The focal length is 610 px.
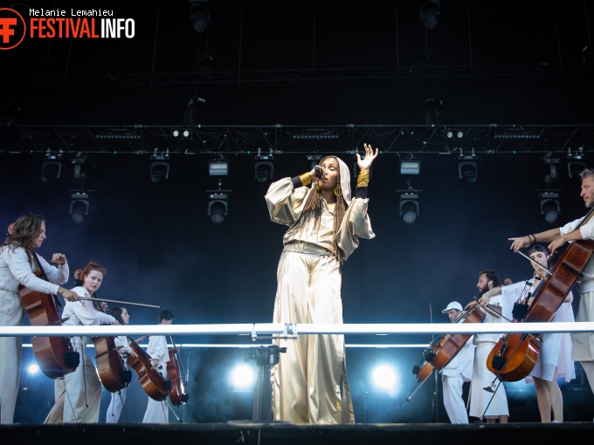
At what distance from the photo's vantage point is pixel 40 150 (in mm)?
10988

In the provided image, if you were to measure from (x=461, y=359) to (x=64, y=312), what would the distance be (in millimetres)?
4414

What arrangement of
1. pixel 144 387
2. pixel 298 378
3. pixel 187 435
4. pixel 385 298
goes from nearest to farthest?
pixel 187 435 < pixel 298 378 < pixel 144 387 < pixel 385 298

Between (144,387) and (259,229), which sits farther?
(259,229)

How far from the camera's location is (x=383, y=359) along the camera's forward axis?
33.7ft

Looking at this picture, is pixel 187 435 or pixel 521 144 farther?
pixel 521 144

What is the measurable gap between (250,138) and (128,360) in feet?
16.8

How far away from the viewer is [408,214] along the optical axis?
10421mm

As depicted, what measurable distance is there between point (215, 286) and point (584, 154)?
683 centimetres

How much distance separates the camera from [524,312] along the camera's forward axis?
4591 millimetres

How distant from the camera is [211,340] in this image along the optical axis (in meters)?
10.9

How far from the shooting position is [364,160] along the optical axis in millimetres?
4221

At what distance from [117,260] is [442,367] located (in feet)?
23.1

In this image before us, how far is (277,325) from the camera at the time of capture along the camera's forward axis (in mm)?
2954

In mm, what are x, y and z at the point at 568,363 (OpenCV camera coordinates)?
(2828, 1471, 6274)

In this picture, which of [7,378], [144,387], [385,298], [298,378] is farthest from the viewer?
[385,298]

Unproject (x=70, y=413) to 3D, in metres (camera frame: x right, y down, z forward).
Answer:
(-2.09, 1.76, 5.66)

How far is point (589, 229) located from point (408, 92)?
24.3 feet

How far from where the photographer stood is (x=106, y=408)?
30.2 feet

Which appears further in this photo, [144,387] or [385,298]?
[385,298]

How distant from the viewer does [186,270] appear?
1135cm

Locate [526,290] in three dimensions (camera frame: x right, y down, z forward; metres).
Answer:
(2.31, 0.69, 6.08)

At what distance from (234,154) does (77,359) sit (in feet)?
21.6
